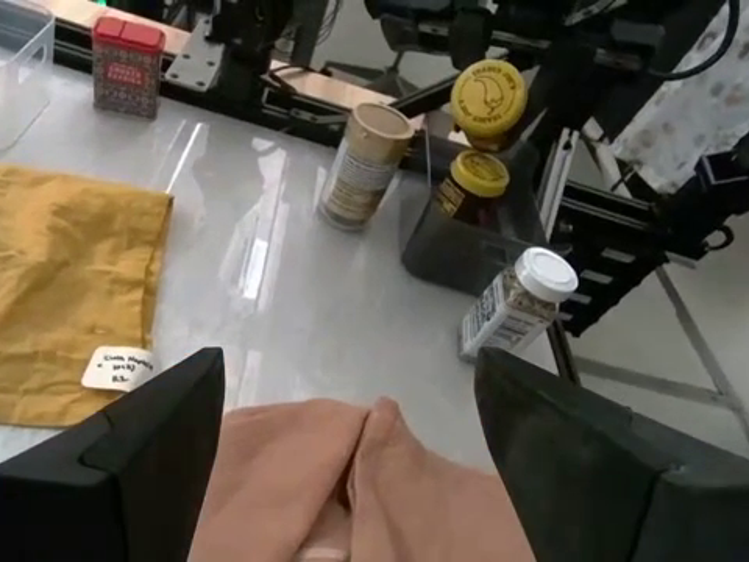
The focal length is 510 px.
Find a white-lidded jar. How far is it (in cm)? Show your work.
Pixel: (515, 309)
Opposite edges: (464, 359), (564, 259)
Size in the image = √((564 - 464)² + (359 - 259)²) = 141 px
Actual size ≈ 11.4 cm
Depth = focal length × actual size / size in the image = 510 × 11.4 / 141 = 41.2 cm
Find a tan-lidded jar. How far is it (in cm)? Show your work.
Pixel: (379, 130)
Opposite edges: (337, 225), (389, 108)
Size in the image = √((389 - 337)² + (225 - 108)²) = 128 px
Actual size ≈ 11.9 cm
Depth = focal length × actual size / size in the image = 510 × 11.9 / 128 = 47.4 cm
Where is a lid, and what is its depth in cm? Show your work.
Pixel: (546, 275)
Opposite edges: (524, 253), (567, 296)
Size in the image = √((567 - 524)² + (296 - 253)²) = 61 px
Actual size ≈ 4.3 cm
Depth = focal length × actual size / size in the image = 510 × 4.3 / 61 = 36.0 cm
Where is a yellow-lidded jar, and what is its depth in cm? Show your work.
Pixel: (470, 189)
Opposite edges: (448, 177), (499, 197)
Size in the image = √((499 - 448)² + (197 - 177)²) = 55 px
Actual size ≈ 4.5 cm
Depth = focal length × actual size / size in the image = 510 × 4.5 / 55 = 41.7 cm
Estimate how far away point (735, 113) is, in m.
2.183
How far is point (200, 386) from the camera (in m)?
0.086
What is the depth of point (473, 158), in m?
0.426
